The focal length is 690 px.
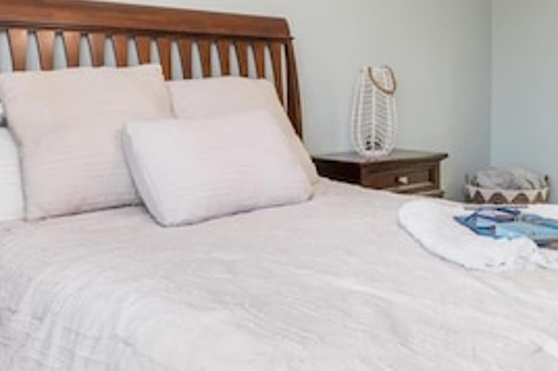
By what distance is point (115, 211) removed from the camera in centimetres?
226

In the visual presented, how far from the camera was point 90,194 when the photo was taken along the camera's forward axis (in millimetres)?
2223

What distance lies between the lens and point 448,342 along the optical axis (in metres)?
1.09

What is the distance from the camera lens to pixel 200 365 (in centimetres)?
112

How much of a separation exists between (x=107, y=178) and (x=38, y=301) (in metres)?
0.69

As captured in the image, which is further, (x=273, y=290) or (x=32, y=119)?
(x=32, y=119)

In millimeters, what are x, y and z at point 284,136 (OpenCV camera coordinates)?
(23, -183, 2513)

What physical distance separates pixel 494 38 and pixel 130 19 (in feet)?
9.40

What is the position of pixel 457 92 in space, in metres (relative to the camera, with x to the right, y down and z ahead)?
(1.19, -0.62, 4.49)

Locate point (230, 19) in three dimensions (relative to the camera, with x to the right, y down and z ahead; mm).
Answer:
(-223, -770, 3148)

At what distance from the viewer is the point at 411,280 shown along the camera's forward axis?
4.73 feet

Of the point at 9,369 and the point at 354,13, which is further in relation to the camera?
the point at 354,13

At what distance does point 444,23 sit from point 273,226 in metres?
2.84

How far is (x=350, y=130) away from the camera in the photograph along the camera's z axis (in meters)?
3.81

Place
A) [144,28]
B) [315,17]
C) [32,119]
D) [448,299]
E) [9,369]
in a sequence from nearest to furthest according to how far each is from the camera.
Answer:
[448,299] < [9,369] < [32,119] < [144,28] < [315,17]

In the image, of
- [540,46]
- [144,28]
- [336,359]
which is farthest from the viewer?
[540,46]

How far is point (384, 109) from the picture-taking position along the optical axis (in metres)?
3.75

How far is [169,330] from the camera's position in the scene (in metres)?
1.24

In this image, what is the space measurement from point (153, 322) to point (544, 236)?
964 millimetres

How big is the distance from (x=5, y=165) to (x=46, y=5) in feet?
2.35

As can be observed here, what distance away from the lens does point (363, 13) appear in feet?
12.7

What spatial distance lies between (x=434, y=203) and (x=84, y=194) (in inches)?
42.9
